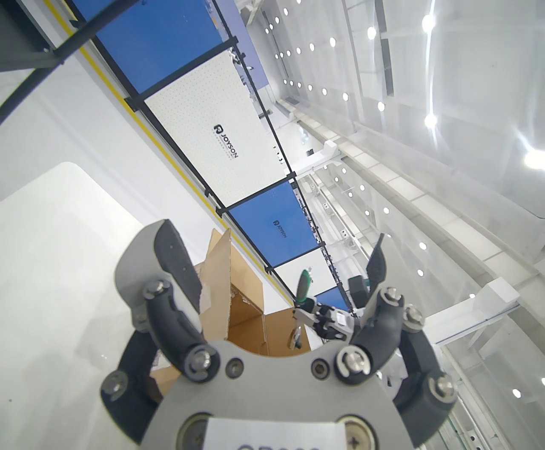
What's the camera depth reading for the spot at (353, 132)?

6.8 m

am i right that the box at (246, 298) is further from camera than the spot at (416, 30)

No

The spot at (325, 280) — depth?

4.4 m

